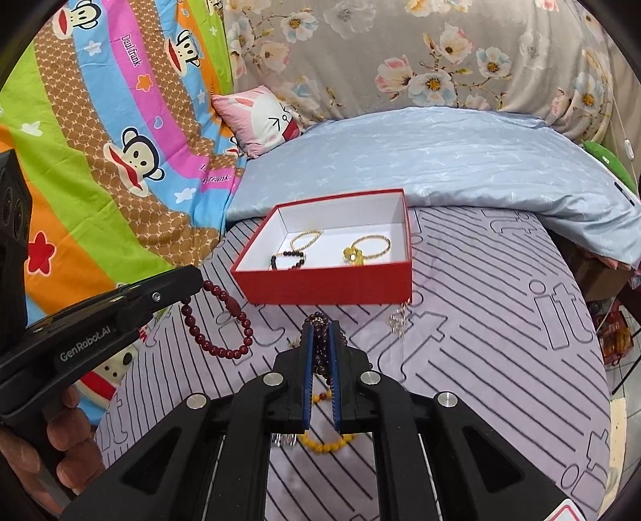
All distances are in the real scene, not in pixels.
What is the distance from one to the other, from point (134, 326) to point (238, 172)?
786mm

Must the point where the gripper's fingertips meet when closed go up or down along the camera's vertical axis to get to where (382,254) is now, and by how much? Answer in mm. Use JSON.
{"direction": "up", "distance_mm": 59}

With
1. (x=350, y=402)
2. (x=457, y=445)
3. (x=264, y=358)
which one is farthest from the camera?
(x=264, y=358)

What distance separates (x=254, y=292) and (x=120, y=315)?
260mm

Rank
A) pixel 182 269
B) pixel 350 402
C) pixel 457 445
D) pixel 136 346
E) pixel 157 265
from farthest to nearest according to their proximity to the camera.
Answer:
pixel 157 265 > pixel 136 346 > pixel 182 269 > pixel 350 402 > pixel 457 445

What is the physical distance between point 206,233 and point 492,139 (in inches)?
34.45

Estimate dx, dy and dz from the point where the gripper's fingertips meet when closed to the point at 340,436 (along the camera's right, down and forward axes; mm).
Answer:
(16, 117, 62)

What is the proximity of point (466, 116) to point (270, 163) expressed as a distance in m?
0.83

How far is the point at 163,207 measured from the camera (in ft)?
1.67

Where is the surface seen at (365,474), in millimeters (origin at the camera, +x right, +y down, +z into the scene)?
(37, 176, 157)

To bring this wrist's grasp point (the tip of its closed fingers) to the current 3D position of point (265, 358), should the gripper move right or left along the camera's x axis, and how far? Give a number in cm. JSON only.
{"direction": "left", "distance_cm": 6.8}

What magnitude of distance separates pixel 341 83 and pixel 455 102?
1.749ft

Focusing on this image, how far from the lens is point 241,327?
0.32 m

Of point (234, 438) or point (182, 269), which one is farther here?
point (182, 269)

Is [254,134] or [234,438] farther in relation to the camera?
[254,134]

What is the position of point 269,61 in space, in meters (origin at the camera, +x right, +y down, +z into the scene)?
(-0.250, -0.992, 0.858)

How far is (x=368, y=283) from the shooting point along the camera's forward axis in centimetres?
27.1

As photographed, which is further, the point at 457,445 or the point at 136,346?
the point at 136,346

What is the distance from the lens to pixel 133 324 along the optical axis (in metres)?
0.08

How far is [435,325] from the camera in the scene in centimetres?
24.9

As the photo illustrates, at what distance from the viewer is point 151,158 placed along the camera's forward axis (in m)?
0.51

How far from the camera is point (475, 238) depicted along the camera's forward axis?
12.90 inches

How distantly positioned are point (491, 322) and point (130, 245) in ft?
2.01

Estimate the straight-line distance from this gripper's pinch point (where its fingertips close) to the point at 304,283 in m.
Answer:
0.17

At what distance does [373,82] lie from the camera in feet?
2.83

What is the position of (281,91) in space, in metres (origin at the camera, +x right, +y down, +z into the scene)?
(-0.203, -0.879, 0.989)

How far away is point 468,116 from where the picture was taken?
2.489ft
